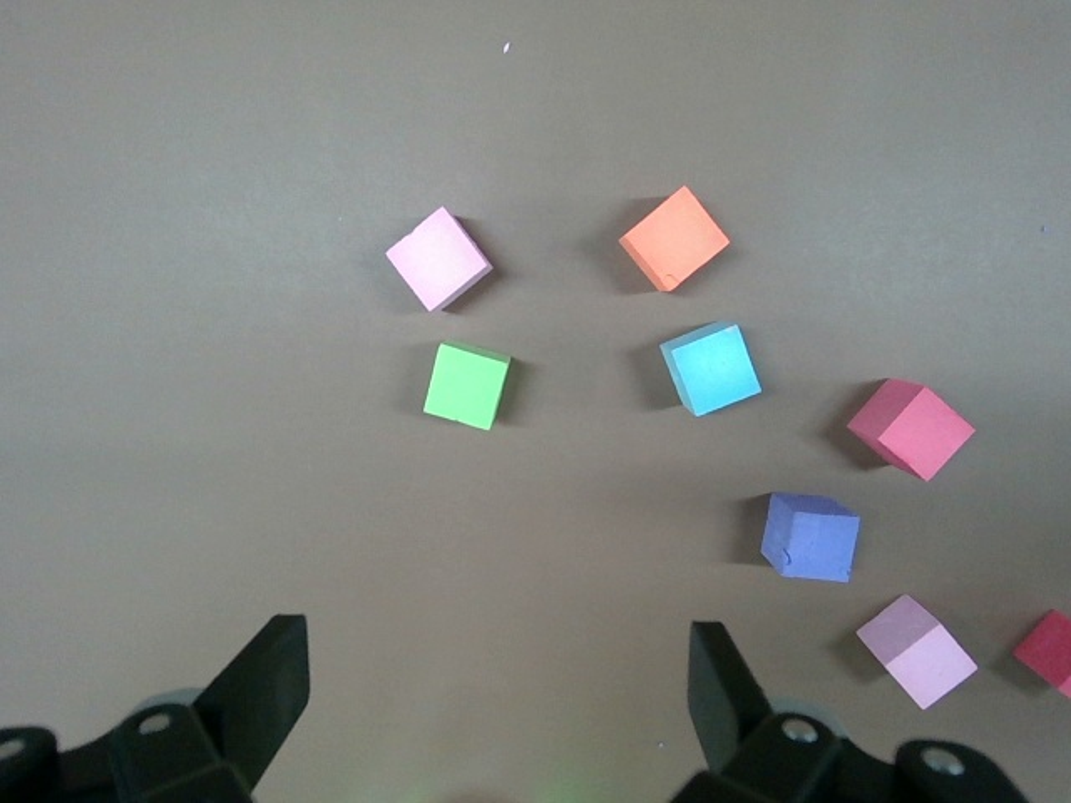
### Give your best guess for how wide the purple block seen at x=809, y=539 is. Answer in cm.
7.7 centimeters

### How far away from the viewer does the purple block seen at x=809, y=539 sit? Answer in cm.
57.0 centimeters

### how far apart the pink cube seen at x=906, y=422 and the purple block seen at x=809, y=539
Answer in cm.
13.0 centimeters

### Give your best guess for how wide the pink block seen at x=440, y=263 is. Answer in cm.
6.4 centimeters

